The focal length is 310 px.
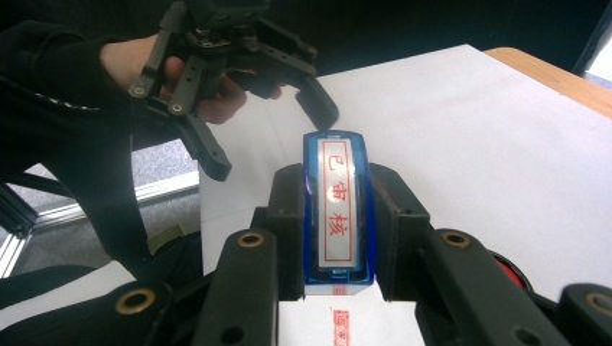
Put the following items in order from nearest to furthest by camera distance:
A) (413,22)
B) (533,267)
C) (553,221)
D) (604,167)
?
1. (533,267)
2. (553,221)
3. (604,167)
4. (413,22)

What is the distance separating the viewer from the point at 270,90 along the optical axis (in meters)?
0.257

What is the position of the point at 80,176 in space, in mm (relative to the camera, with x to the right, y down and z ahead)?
(-276, 5, 381)

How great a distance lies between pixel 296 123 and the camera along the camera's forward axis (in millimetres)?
435

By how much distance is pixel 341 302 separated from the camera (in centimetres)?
24.9

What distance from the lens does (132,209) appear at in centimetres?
45.3

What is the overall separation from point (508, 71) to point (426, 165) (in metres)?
0.266

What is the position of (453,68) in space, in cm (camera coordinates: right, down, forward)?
(24.0, -16.8, 50.3)

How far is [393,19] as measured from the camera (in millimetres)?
978

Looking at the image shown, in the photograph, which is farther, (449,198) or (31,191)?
(31,191)

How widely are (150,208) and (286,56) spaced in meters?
1.283

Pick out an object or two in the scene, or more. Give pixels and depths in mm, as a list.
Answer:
- stamp (337, 209): 86 mm

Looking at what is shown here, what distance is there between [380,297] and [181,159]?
1.451 meters

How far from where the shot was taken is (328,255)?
8.4cm

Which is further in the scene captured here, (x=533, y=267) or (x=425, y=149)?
(x=425, y=149)

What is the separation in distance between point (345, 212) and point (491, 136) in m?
0.367

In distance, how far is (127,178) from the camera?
42.1 centimetres

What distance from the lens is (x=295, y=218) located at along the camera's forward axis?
7.5 cm
